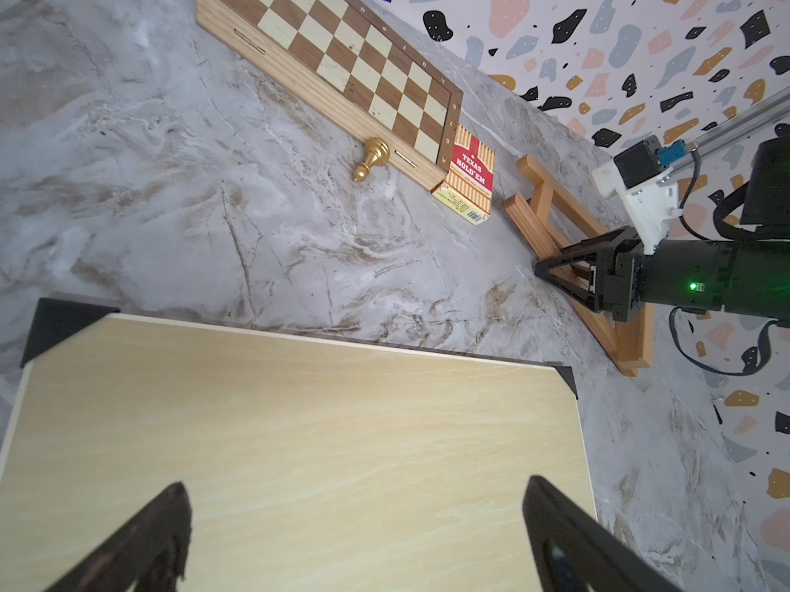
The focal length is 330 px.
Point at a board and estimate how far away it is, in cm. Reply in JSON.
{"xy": [353, 459], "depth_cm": 23.1}
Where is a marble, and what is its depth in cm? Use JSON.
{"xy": [106, 163], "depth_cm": 20.4}
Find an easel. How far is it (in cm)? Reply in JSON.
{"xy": [623, 338], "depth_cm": 42.4}
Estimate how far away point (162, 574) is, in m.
0.081
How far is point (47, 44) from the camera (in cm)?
20.4
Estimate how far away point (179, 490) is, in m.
0.090
